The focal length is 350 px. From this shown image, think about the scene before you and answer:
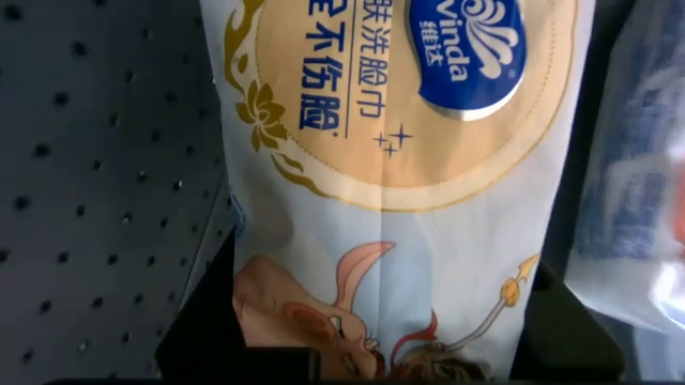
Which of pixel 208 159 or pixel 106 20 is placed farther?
pixel 208 159

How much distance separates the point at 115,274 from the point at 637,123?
0.272m

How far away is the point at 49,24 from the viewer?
16.0 cm

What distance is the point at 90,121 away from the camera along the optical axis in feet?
0.598

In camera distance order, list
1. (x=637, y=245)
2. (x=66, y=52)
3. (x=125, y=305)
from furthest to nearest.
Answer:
(x=125, y=305)
(x=66, y=52)
(x=637, y=245)

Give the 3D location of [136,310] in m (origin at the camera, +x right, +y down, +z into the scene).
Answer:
(-0.131, 0.073, 0.229)

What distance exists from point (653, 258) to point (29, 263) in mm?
263

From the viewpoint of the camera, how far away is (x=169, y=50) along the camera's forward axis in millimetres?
209

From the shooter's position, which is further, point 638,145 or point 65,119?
point 65,119

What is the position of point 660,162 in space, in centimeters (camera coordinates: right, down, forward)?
(11.5, -1.3, 12.5)

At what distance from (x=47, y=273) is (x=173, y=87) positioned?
122mm

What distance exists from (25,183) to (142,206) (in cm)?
5.9

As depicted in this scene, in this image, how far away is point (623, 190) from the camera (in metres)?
0.135

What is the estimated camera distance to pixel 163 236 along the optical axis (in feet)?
0.765

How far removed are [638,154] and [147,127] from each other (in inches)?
9.43

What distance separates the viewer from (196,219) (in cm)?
25.3

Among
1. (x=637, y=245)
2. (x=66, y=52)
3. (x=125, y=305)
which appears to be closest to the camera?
(x=637, y=245)

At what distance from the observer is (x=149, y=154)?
213mm

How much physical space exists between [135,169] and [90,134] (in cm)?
3.1

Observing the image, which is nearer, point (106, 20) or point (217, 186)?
point (106, 20)

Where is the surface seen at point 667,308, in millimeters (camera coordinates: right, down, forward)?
(107, 36, 114)

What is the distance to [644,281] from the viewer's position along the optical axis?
11.8 cm

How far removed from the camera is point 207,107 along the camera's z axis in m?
0.240
